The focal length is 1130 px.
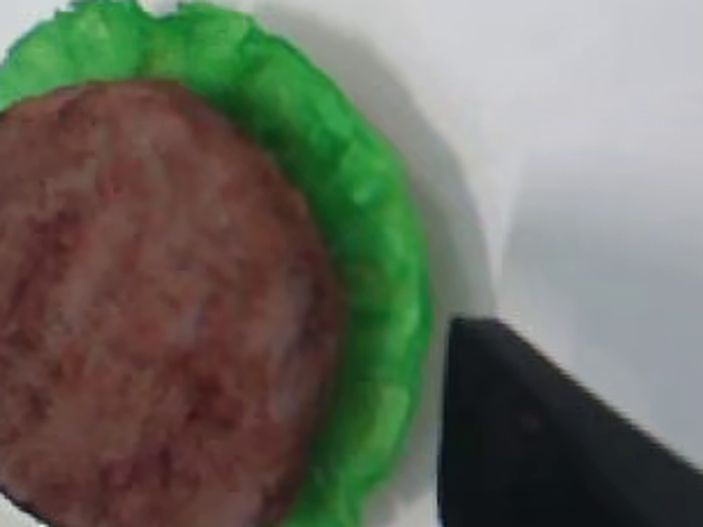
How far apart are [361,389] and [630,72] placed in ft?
0.244

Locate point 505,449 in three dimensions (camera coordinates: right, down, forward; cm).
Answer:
(1.3, 1.5, 9.9)

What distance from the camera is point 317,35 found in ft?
0.746

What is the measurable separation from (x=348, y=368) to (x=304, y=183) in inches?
1.37

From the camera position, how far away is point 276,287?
18.8 centimetres

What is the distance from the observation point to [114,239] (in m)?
0.194

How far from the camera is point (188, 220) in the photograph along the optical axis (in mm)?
189

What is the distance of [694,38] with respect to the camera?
0.664ft

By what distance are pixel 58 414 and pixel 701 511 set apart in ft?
0.456

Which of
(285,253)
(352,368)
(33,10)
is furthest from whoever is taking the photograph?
(33,10)

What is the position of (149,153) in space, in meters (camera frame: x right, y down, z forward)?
(-0.035, -0.019, 0.191)

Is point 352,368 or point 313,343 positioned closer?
point 313,343

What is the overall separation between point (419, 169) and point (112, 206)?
2.50 inches

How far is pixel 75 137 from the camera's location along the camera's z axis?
196 mm

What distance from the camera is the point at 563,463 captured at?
9.3 centimetres

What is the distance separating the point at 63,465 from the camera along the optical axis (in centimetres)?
20.3

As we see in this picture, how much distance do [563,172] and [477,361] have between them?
0.362 feet

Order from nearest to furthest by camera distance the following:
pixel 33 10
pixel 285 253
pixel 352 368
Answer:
pixel 285 253
pixel 352 368
pixel 33 10

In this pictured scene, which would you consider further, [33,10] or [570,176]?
[33,10]

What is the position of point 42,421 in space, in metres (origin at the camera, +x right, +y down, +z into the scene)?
(-0.056, 0.029, 0.203)

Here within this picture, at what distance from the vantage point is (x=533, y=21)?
0.693 feet

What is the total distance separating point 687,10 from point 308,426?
0.097 m
